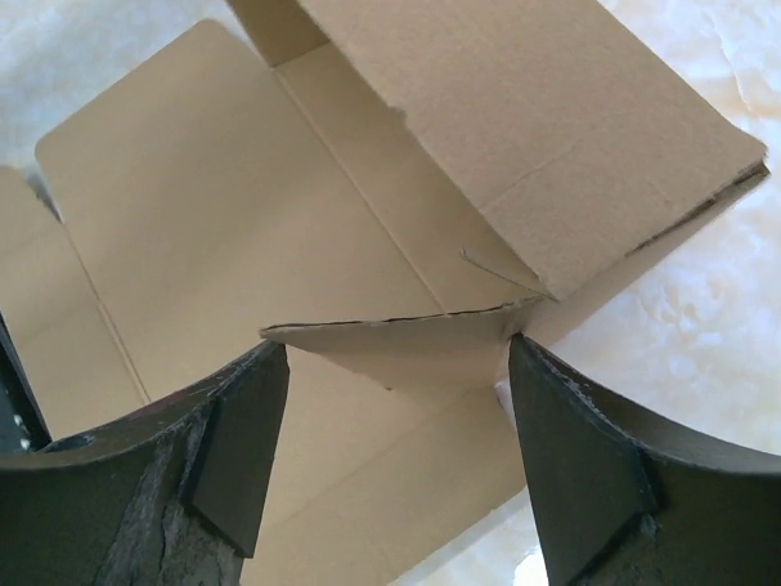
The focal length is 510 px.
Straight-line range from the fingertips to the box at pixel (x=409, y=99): 7.0 centimetres.
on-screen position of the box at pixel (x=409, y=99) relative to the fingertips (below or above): Above.
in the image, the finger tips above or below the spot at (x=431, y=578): Above.
